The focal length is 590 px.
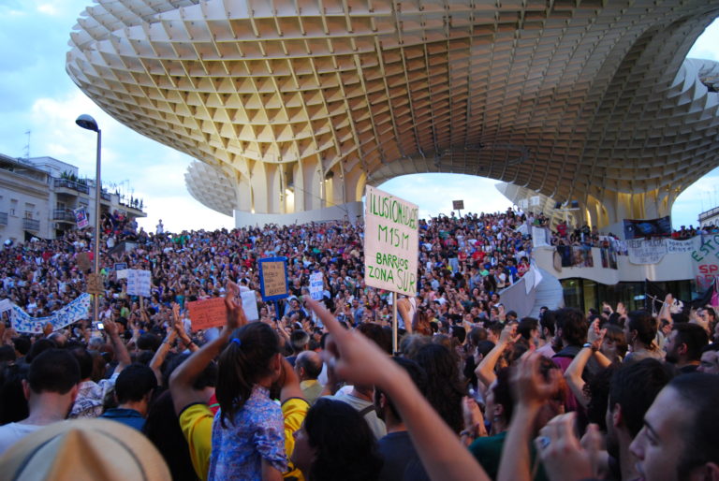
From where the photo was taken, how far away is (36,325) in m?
11.7

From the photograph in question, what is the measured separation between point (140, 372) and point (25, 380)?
25.4 inches

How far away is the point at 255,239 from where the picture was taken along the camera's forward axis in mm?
29844

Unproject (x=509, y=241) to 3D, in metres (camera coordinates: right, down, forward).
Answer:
(5.94, 0.06, 23.33)

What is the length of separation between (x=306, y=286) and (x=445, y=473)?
19099mm

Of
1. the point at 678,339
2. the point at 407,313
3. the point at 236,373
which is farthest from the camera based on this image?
the point at 407,313

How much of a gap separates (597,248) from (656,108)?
68.1 feet

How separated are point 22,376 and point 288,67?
34580 millimetres

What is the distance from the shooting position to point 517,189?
67875 millimetres

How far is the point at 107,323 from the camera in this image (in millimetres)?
4961

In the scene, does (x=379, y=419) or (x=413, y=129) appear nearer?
(x=379, y=419)

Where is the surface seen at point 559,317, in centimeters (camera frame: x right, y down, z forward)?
(164, 63, 482)

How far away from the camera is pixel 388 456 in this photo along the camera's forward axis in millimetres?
2516

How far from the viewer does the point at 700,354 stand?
13.8 feet

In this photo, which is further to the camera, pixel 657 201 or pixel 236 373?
pixel 657 201

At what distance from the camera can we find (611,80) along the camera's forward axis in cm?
3847

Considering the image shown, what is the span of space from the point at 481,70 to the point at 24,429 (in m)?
36.5

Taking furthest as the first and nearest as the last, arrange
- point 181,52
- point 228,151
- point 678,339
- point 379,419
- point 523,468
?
point 228,151, point 181,52, point 678,339, point 379,419, point 523,468

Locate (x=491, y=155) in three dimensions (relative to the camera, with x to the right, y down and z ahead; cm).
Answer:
(1184, -757, 5269)

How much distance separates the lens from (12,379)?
3992mm

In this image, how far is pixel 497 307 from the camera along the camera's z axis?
1338cm

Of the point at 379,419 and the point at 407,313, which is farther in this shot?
the point at 407,313

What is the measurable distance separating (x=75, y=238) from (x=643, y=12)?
3233 cm
